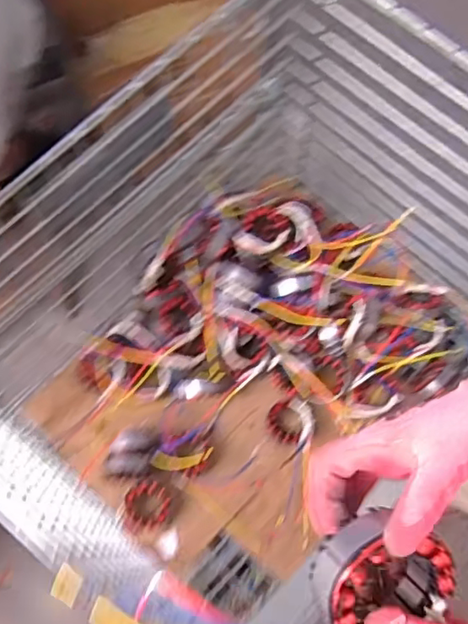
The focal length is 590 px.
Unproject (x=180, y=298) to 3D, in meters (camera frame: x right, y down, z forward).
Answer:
(-0.097, -0.018, 1.083)

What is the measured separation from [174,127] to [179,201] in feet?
0.51

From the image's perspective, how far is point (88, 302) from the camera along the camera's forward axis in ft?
3.54

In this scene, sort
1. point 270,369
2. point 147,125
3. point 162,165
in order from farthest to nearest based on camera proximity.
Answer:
point 270,369
point 162,165
point 147,125

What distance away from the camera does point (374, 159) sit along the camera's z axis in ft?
3.40

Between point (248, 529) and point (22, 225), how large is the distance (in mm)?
633

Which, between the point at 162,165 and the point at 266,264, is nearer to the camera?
the point at 162,165

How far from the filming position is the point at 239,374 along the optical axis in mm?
1082

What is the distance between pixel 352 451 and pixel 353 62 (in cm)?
71.6

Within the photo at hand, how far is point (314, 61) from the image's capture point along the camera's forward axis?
979 mm

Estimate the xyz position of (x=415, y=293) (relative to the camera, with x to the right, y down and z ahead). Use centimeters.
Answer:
(35.0, -3.0, 115.9)

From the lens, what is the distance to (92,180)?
847 mm

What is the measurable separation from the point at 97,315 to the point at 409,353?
22.97 inches

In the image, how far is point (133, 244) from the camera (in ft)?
3.48

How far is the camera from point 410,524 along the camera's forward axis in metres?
0.31

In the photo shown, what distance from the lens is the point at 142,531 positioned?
998mm

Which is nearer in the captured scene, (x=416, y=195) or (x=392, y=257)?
(x=416, y=195)

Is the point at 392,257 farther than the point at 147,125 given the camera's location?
Yes

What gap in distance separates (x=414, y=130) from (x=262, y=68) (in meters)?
0.26

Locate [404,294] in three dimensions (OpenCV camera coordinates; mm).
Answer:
(320, -26, 1126)

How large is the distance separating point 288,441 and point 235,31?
2.143 ft

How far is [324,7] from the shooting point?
0.89 meters

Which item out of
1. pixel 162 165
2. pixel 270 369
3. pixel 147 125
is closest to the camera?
pixel 147 125
